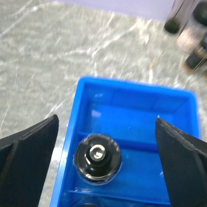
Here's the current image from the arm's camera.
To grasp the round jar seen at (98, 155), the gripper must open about 5.6 centimetres.
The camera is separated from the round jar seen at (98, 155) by 20.5 centimetres.
